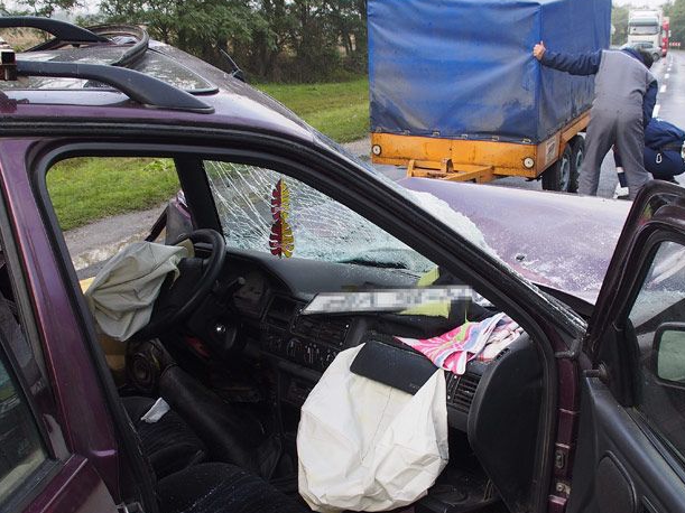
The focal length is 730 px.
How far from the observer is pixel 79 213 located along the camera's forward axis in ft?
25.9

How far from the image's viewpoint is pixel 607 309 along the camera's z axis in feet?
6.03

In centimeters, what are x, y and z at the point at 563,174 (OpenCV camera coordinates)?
(314, -117, 1019)

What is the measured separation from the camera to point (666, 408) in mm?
1668

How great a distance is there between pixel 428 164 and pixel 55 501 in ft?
27.6

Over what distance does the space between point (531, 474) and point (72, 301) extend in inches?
55.7

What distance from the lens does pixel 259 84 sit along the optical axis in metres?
24.0

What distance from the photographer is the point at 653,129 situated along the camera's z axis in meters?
7.30

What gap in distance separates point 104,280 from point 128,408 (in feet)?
1.75

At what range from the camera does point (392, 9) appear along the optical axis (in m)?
9.33

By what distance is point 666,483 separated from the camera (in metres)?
1.52

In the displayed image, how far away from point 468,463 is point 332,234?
148cm

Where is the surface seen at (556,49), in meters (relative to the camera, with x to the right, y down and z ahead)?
(2.69, -2.59, 9.09)

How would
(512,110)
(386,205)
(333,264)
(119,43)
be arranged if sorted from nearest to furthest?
(386,205) → (119,43) → (333,264) → (512,110)

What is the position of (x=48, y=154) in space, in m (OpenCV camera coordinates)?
(-0.58, -0.20, 1.52)

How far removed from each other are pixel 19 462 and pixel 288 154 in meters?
0.88

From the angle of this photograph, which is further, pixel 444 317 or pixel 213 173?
pixel 213 173

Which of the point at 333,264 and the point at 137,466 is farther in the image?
the point at 333,264

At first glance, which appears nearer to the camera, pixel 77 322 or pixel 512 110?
pixel 77 322

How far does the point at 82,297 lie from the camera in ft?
5.04

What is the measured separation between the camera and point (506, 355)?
6.83 ft

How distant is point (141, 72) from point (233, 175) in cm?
169

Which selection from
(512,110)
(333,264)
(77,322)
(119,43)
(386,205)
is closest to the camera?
(77,322)
